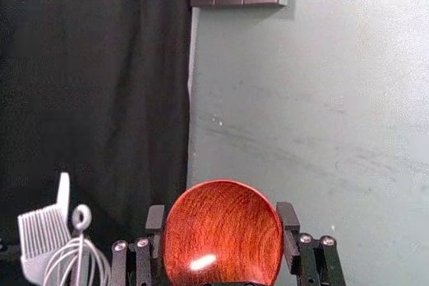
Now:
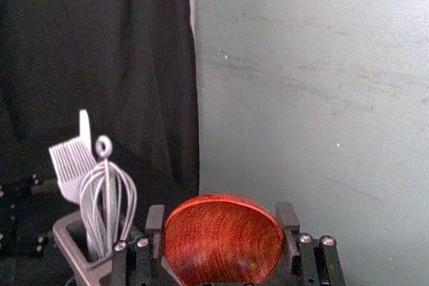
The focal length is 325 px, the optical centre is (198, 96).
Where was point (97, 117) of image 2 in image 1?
[80, 174]
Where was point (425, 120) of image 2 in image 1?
[426, 209]
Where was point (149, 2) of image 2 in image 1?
[149, 63]
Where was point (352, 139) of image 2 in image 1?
[349, 222]
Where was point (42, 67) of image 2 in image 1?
[31, 117]
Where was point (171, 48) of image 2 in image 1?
[166, 110]
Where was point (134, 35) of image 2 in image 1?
[130, 93]
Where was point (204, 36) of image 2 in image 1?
[200, 101]
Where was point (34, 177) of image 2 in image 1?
out of view
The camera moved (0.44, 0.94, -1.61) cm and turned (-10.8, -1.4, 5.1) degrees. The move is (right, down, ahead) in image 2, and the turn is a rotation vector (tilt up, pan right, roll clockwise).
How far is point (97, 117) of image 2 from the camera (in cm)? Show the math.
Same point in image 1: (80, 174)
Lens distortion: small
Corrected for the turn = (80, 174) rotated by (10.8, 1.4, -5.1) degrees = (97, 120)
Parallax in y = 120 - 117 = 3 px, too small to triangulate
Estimated depth ≈ 89.9 cm
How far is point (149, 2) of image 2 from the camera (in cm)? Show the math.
Same point in image 1: (149, 63)
Lens distortion: small
Corrected for the turn = (149, 63) rotated by (10.8, 1.4, -5.1) degrees = (150, 4)
Parallax in y = 4 - 2 = 2 px, too small to triangulate
Estimated depth ≈ 85.0 cm
